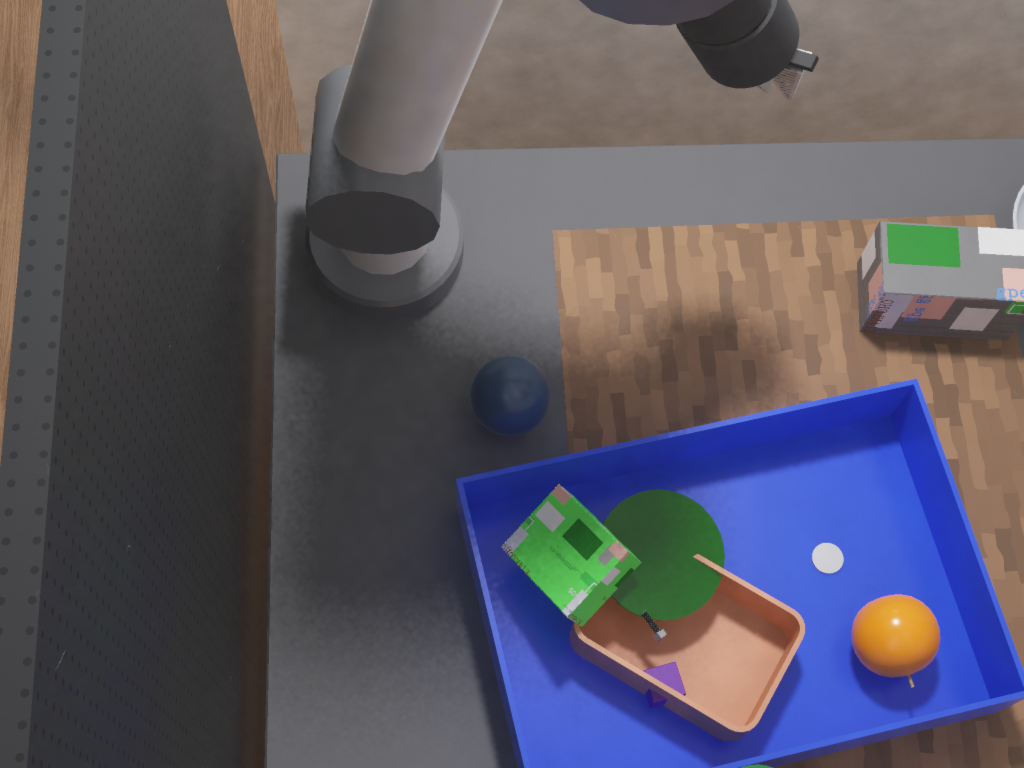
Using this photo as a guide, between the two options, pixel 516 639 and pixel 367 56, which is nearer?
pixel 367 56

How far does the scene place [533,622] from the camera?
118.7 cm

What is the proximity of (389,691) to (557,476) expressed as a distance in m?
0.21

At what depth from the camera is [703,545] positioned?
45.75 inches

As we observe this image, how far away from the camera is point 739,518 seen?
1224 millimetres

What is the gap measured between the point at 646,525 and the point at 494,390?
0.16m

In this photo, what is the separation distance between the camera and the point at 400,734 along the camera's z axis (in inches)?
45.45

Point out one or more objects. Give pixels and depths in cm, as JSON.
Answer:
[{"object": "bin", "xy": [706, 651], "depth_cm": 117.9}, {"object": "bolt", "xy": [654, 626], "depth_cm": 113.7}]

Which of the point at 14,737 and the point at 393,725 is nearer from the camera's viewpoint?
the point at 14,737

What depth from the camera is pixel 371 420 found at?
1.25 meters

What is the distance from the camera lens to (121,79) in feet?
2.50

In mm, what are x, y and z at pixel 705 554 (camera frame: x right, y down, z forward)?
(151, 133, 1161)

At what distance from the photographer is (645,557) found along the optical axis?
3.787 ft

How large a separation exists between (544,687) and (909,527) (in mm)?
330

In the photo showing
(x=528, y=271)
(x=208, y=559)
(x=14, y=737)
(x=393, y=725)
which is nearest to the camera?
(x=14, y=737)

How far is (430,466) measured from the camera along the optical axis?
48.68 inches

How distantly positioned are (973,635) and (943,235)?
32.9cm

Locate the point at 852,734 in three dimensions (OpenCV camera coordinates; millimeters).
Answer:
(249, 257, 1090)
